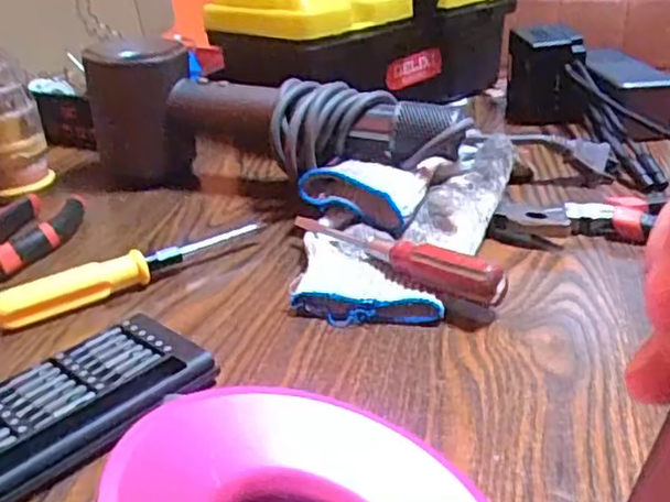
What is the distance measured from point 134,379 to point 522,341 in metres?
0.185

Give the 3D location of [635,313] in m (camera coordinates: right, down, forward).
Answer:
(0.156, 0.032, 0.366)

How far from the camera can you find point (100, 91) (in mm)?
514

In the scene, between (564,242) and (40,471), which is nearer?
(40,471)

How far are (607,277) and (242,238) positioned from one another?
219mm

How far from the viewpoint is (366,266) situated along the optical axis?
40.2 centimetres

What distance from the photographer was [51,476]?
10.82 inches

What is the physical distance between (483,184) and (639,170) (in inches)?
6.06

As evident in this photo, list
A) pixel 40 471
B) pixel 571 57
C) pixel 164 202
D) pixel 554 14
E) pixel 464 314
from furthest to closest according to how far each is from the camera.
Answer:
1. pixel 554 14
2. pixel 571 57
3. pixel 164 202
4. pixel 464 314
5. pixel 40 471

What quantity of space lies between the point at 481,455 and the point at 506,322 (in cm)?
9.7

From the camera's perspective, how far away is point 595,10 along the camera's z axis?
4.080 ft

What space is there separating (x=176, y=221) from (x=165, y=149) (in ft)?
0.317

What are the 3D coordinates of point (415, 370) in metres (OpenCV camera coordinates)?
(0.038, 0.056, 0.333)

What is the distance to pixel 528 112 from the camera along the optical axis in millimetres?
665

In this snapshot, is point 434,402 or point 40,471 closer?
point 40,471

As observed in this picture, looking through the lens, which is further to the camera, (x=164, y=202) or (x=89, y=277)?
(x=164, y=202)

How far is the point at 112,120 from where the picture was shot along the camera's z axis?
529 millimetres

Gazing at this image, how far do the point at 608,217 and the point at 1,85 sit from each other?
0.414m

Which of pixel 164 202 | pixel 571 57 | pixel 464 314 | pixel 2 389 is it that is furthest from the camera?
pixel 571 57

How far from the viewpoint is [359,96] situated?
1.525ft

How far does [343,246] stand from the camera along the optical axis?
1.381 ft

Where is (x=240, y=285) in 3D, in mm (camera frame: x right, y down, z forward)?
(-54, 20, 406)

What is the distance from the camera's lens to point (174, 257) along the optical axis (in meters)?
0.410
